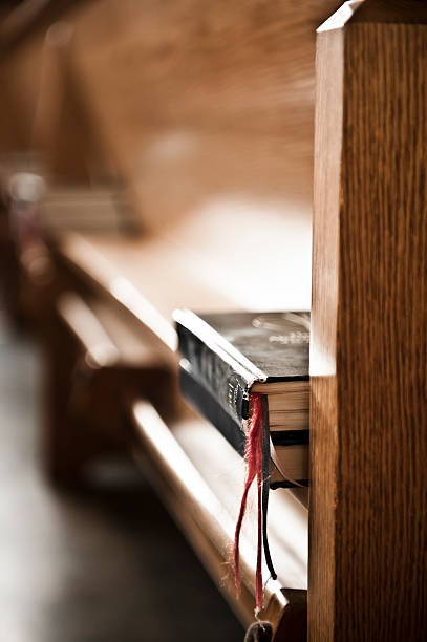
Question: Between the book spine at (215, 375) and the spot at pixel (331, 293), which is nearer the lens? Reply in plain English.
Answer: Between the spot at pixel (331, 293) and the book spine at (215, 375), the one more in the foreground is the spot at pixel (331, 293).

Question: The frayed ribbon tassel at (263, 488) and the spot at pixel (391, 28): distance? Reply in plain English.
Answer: As the crow flies, the frayed ribbon tassel at (263, 488) to the spot at pixel (391, 28) is 365 millimeters.

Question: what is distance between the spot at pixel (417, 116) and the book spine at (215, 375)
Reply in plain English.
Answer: As the crow flies, the spot at pixel (417, 116) to the book spine at (215, 375) is 291 millimeters.

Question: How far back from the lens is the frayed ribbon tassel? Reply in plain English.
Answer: The distance between the lens and the frayed ribbon tassel is 1018 millimeters.

